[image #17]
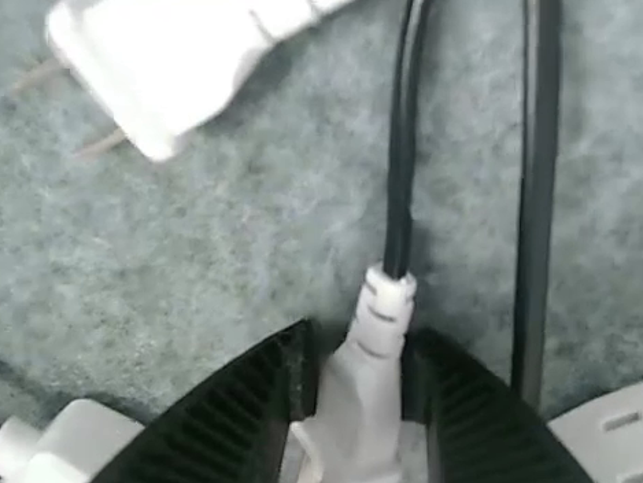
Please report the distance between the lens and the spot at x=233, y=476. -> approx. 9.2 centimetres
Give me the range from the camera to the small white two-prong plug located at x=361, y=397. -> approx. 11.7 centimetres
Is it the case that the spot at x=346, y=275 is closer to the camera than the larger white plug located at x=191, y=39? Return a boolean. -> false
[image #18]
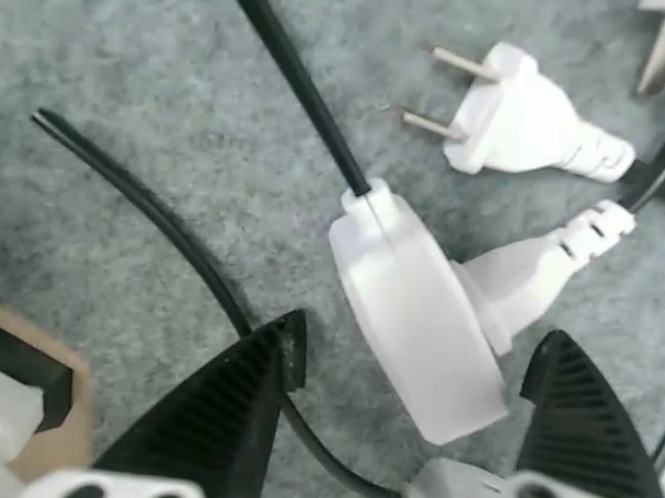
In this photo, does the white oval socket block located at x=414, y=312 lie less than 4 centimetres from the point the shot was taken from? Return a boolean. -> false
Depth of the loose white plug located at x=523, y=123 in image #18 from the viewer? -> approx. 9.8 centimetres
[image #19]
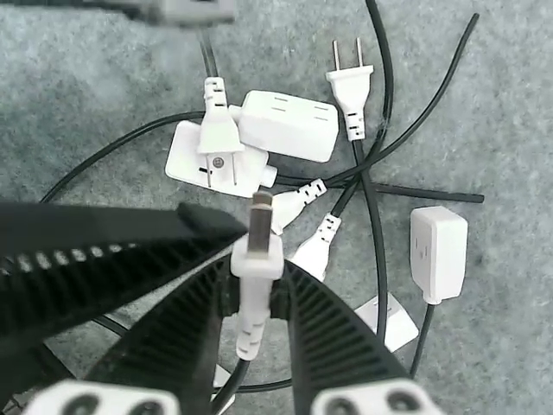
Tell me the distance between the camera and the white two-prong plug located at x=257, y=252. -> approx. 12.4 centimetres
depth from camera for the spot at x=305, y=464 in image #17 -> approx. 14.1 centimetres
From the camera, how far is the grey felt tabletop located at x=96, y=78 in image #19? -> approx. 20.7 centimetres
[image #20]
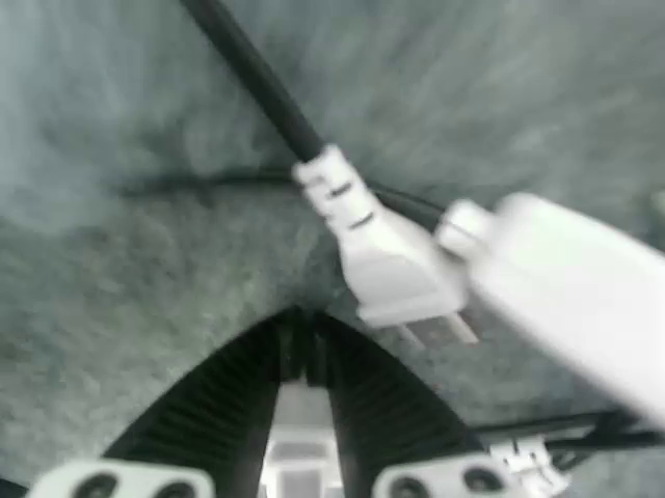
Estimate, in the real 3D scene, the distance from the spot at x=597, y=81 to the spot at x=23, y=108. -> approx. 9.7 centimetres
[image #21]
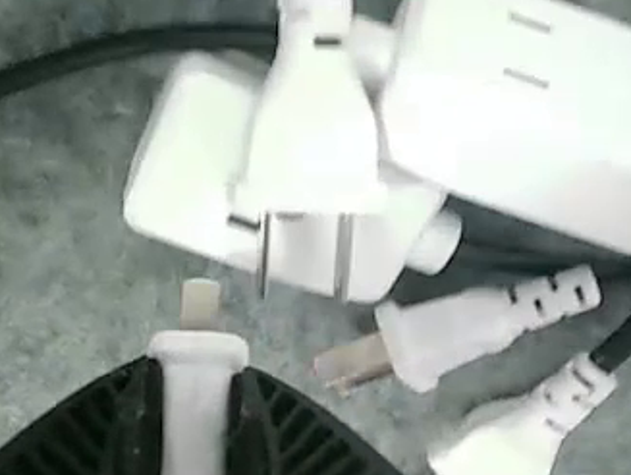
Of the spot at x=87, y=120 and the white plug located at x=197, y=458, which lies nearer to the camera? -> the white plug located at x=197, y=458
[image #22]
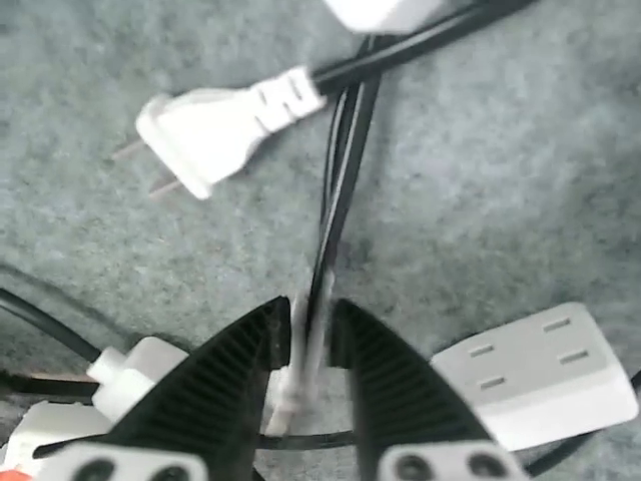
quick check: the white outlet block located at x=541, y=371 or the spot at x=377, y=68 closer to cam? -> the spot at x=377, y=68
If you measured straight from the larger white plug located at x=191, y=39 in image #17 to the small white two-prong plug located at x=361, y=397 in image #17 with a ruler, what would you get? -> approx. 7.0 centimetres
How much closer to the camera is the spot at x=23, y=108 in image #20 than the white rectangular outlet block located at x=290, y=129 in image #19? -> 10.8 centimetres
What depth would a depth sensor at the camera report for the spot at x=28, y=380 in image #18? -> approx. 11.8 centimetres
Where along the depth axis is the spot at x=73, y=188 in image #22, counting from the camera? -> approx. 12.9 centimetres
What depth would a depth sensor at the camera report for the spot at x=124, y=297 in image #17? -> approx. 12.1 centimetres
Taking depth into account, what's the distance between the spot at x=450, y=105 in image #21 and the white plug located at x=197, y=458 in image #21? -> approx. 6.4 centimetres
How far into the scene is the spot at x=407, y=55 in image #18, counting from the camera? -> approx. 10.1 centimetres
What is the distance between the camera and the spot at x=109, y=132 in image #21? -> approx. 15.7 centimetres
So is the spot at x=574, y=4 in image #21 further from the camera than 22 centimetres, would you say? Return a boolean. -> false
